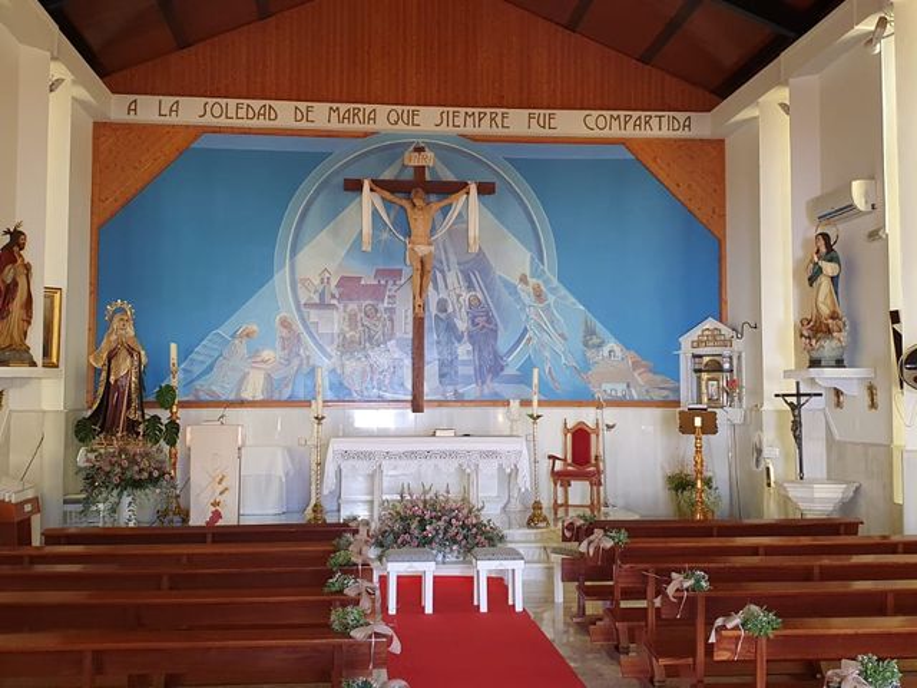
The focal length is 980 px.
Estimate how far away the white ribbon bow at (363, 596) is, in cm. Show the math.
Endpoints: (349, 583), (379, 609)
Actual size: about 17.5 cm
Apparent size = sqrt((379 - 349)^2 + (609 - 583)^2) = 40 px
Depth = focal length * actual size / apparent size = 980 * 17.5 / 40 = 428.8 cm
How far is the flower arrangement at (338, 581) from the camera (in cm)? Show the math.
Endpoints: (328, 592), (350, 573)
Actual size: about 13.7 cm
Apparent size = sqrt((350 - 328)^2 + (592 - 573)^2) = 29 px
Depth = focal length * actual size / apparent size = 980 * 13.7 / 29 = 463.0 cm
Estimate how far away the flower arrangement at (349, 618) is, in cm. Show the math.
Endpoints: (329, 619), (368, 619)
Actual size: about 15.3 cm
Apparent size = 368 - 329 = 39 px
Depth = focal length * actual size / apparent size = 980 * 15.3 / 39 = 384.5 cm
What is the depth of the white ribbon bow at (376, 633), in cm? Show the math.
Endpoints: (349, 630), (401, 650)
Actual size: about 21.1 cm
Apparent size = sqrt((401 - 349)^2 + (650 - 630)^2) = 56 px
Depth = focal length * actual size / apparent size = 980 * 21.1 / 56 = 369.2 cm
